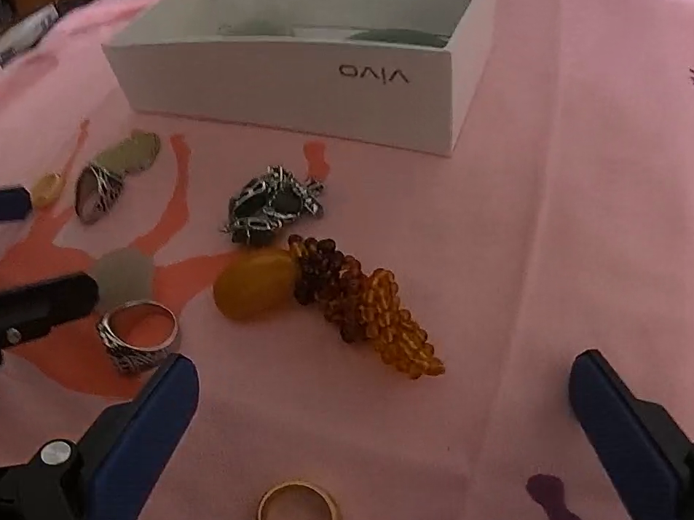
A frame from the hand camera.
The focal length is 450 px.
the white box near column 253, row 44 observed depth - 156 mm
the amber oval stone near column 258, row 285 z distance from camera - 128 mm
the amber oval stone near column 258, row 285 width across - 19 mm
